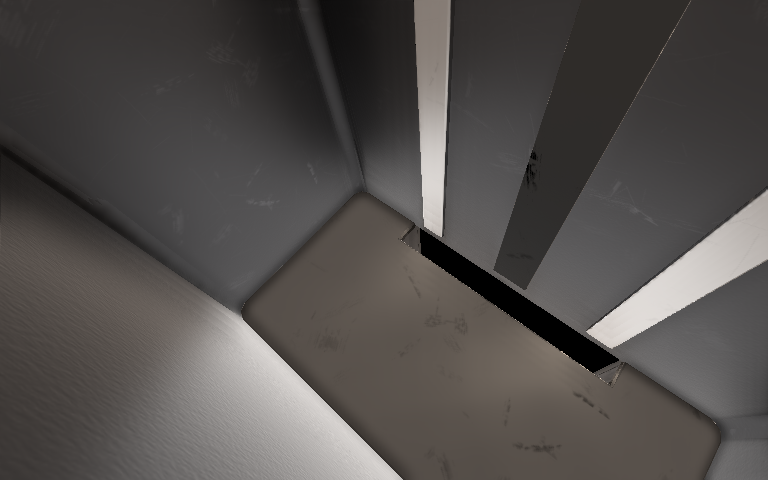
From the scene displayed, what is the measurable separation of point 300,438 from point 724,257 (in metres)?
0.099

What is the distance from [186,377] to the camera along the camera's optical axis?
5.3cm

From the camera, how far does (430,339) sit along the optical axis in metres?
0.167

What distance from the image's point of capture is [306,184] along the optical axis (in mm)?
173

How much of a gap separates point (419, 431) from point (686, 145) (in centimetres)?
12.8

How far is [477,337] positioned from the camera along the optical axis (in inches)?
6.50

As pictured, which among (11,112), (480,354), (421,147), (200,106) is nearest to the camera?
(11,112)

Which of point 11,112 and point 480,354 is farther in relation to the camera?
point 480,354

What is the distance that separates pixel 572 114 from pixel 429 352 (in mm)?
111

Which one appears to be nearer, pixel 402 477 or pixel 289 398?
pixel 289 398

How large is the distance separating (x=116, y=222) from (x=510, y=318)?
0.148 m

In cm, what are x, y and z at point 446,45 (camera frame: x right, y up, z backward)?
(1.5, 4.8, -9.6)

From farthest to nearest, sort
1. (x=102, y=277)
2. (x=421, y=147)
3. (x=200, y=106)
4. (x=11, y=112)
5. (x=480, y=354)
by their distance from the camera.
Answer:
(x=480, y=354) → (x=421, y=147) → (x=200, y=106) → (x=11, y=112) → (x=102, y=277)

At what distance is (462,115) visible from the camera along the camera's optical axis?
0.114 metres

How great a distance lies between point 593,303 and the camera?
0.139m

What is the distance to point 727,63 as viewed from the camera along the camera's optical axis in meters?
0.062

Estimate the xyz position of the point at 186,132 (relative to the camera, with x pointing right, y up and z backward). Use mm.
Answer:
(-59, 32, -115)

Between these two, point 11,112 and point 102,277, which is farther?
point 11,112

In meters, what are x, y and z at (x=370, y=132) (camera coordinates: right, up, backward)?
(-0.006, 0.044, -0.159)

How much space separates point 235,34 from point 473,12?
0.221 ft

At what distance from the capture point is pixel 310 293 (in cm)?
18.4

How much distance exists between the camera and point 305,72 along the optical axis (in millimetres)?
138

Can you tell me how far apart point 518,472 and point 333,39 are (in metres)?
0.165
